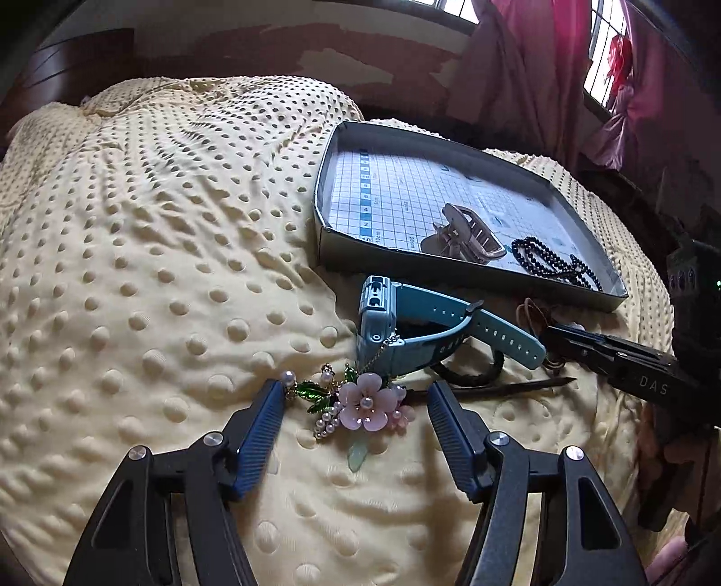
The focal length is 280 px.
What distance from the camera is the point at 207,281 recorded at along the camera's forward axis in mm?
126

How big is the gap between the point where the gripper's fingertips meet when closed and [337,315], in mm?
45

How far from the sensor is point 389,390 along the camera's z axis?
0.116 m

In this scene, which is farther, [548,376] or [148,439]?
[548,376]

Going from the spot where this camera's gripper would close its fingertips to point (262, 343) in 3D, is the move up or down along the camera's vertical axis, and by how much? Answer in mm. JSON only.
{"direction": "up", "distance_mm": 22}

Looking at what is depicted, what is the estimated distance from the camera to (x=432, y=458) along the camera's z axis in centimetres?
10.5

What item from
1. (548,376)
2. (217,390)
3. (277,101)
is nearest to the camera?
(217,390)

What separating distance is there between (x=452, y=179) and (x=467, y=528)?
1.143ft

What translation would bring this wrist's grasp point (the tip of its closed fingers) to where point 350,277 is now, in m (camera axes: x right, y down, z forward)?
(-0.003, -0.059, 0.052)

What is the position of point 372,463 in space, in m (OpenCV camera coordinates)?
(0.007, 0.060, 0.101)

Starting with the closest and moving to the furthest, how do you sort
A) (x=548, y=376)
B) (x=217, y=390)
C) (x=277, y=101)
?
(x=217, y=390) → (x=548, y=376) → (x=277, y=101)

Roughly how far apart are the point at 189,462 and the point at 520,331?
163mm

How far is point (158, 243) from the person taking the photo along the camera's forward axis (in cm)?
12.5

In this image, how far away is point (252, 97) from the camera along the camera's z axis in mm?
324

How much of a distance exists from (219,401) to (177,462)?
0.121 ft

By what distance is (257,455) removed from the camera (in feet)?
0.256

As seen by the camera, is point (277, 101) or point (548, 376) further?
point (277, 101)

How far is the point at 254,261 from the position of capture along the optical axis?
158 millimetres

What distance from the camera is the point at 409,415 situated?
121 mm

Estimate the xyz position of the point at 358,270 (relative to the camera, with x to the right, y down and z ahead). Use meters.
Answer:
(0.002, -0.029, 0.182)

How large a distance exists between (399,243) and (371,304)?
0.109 m

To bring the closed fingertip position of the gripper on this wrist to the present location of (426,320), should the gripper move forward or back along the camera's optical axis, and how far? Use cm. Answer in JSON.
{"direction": "forward", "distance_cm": 2.8}

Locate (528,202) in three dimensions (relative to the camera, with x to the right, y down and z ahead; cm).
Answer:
(25.3, -16.5, 32.7)

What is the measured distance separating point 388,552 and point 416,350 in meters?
0.090

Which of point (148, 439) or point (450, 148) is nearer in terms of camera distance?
point (148, 439)

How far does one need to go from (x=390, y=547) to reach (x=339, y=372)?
82 mm

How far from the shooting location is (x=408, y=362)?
0.127 metres
